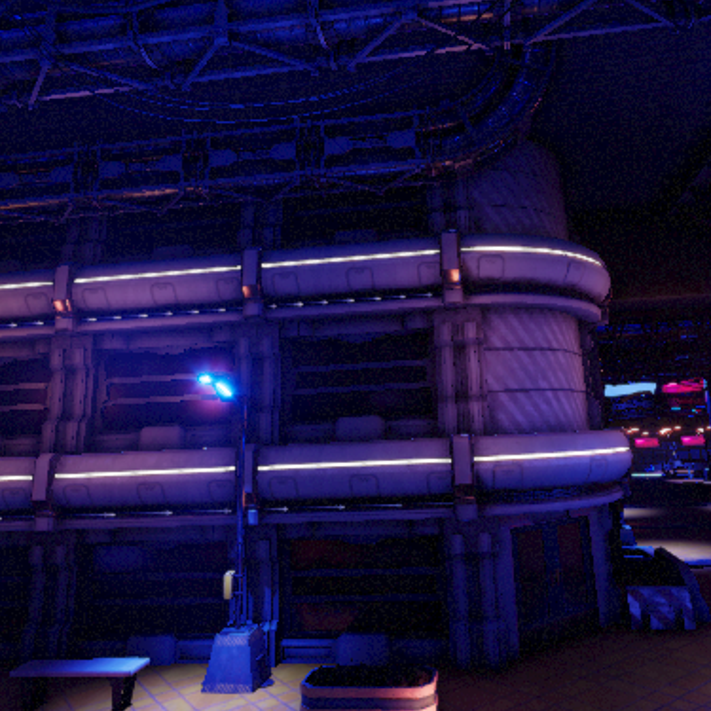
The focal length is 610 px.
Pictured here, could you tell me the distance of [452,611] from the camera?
13827 millimetres

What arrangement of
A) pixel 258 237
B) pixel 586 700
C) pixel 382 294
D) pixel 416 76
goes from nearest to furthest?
pixel 586 700
pixel 416 76
pixel 382 294
pixel 258 237

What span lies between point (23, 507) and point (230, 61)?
11.4m

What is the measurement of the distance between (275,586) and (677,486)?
144 feet

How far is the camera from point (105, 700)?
43.8 feet

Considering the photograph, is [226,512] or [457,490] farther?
[226,512]

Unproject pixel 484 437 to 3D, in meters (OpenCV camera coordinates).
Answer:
(2.89, 1.72, 13.42)

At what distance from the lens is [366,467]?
13.7 metres

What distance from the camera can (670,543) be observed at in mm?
25207

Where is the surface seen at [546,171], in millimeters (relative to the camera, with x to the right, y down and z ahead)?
(5278, -5079, 15717)

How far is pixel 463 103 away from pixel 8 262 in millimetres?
13261

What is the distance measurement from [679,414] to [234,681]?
51.7 metres

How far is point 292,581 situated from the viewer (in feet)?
49.0

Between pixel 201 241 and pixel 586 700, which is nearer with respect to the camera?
pixel 586 700

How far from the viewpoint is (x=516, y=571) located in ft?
46.3

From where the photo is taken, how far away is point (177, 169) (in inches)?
508

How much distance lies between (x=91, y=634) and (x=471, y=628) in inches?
356

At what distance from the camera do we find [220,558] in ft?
50.9

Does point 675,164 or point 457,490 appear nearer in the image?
point 457,490

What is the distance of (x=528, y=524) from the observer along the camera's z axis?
47.2 ft

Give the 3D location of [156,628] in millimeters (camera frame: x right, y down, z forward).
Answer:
(-4536, 6238, 15626)

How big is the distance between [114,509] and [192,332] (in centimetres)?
447

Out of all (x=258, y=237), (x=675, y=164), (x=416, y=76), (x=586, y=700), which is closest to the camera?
(x=586, y=700)
